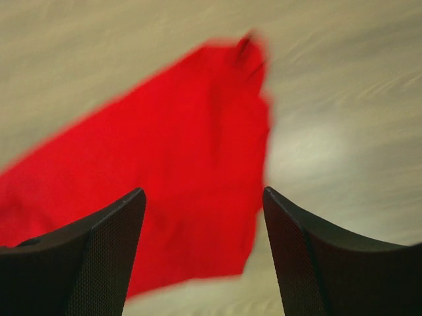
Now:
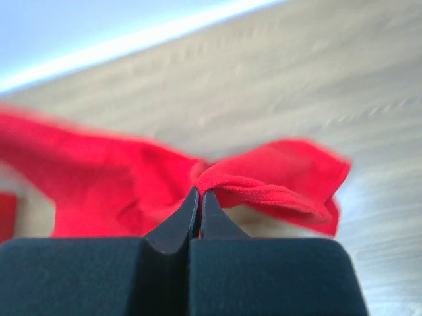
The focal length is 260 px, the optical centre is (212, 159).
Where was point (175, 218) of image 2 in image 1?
on the gripper
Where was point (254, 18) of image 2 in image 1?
out of view
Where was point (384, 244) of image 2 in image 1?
hidden
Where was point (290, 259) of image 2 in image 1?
on the gripper
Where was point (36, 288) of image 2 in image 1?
on the gripper
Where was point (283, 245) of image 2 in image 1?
on the gripper
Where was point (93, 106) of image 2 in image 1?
out of view
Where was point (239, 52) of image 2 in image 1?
out of view
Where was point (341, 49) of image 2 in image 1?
out of view
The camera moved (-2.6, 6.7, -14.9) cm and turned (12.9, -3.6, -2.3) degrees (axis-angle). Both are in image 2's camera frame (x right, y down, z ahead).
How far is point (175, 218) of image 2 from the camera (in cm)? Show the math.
Match in image 1: it moves with the camera, so can't triangulate
Depth by eye ~ 9.9 cm
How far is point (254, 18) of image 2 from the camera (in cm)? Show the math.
Match in image 1: out of view, so can't triangulate
Depth by eye ~ 54.3 cm
